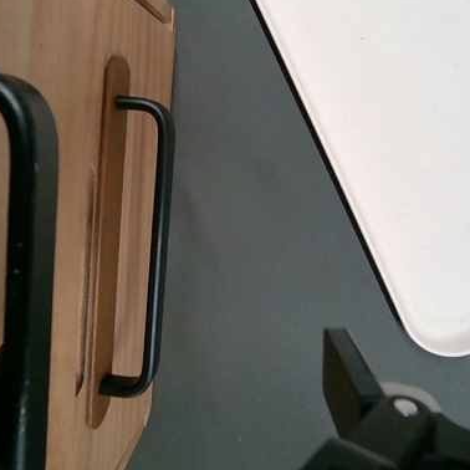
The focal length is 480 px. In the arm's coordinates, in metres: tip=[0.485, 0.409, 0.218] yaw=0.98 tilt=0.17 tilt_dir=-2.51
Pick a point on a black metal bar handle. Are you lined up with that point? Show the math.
Black metal bar handle: at (115, 384)
Going straight down, the gripper lands at: (244, 219)
Gap right in the image ≈ -0.061 m
Gap up in the image ≈ -0.074 m
Image right, in the arm's axes = (cos(yaw), sin(yaw)) = (cos(0.98), sin(0.98)) = (0.557, 0.830)
Image up, in the arm's axes = (-sin(yaw), cos(yaw)) = (-0.830, 0.557)
Move = gap right · image right + gap up · image up = -0.061 · (0.557, 0.830) + (-0.074) · (-0.830, 0.557) = (0.027, -0.092) m
Goal = tip + move = (0.485, 0.409) + (0.027, -0.092) = (0.512, 0.317) m
Length of the move = √(0.027² + (-0.092)²) = 0.096 m
Lined up (within 0.02 m)? 0.096 ≥ 0.02, so no
